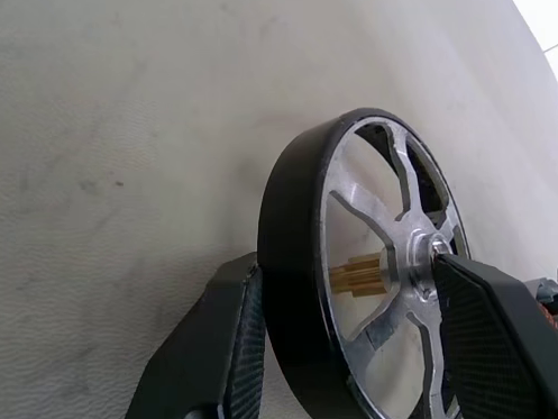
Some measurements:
The range from the camera to point (423, 145) is 139 mm.
Point (53, 38) has a depth from the camera of 94 mm.
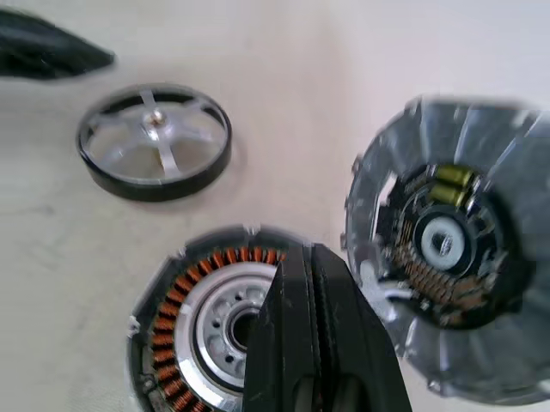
The range from the camera to point (238, 340) is 130 mm.
Point (461, 127) has a depth from the camera of 93 mm.
